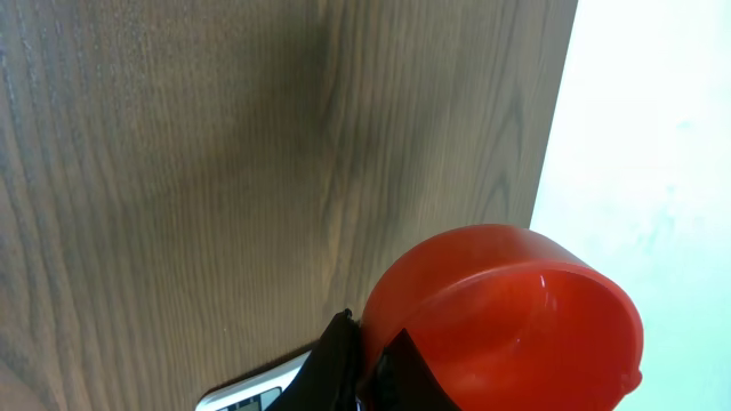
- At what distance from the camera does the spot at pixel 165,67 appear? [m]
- It's roughly 0.194 m from the lens.
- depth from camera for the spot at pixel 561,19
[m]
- Estimated at 0.417 m.
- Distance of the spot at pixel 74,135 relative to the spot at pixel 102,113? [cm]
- It's about 1.6 cm.
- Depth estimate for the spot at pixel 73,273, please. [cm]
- It's 19.7 cm away.
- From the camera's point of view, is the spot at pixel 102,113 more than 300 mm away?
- No
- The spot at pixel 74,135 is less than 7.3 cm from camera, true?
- No
